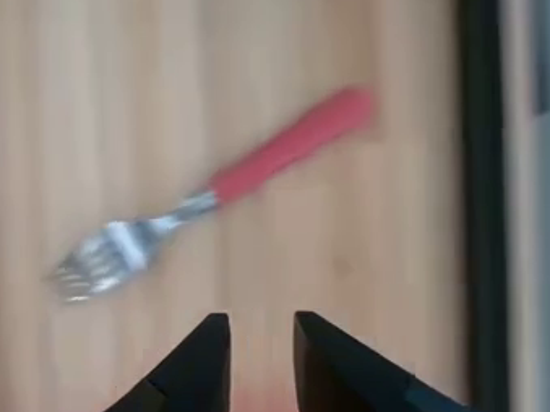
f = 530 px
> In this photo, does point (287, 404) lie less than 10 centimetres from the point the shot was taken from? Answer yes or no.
No.
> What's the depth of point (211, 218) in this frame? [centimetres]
27.8 centimetres.
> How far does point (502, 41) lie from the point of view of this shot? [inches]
11.2 inches.
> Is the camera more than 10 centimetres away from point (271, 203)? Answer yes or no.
Yes.
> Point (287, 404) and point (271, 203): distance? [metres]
0.109 metres.
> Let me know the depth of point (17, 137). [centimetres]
26.8 centimetres.
